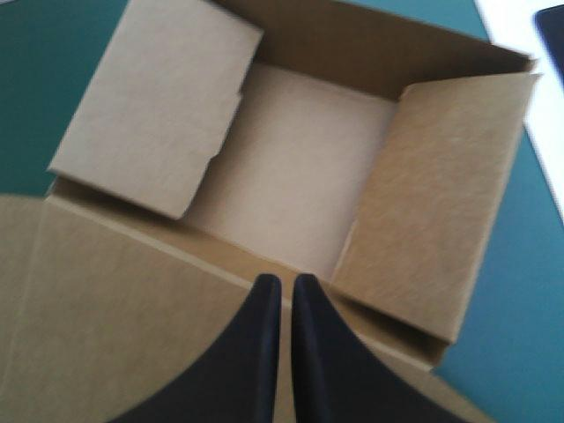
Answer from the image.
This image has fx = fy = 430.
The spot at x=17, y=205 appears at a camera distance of 12.9 inches.
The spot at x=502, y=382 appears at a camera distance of 12.9 inches.
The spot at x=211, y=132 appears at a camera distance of 13.7 inches.
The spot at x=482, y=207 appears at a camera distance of 10.0 inches.
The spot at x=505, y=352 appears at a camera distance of 13.1 inches.
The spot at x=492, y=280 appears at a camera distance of 13.6 inches.
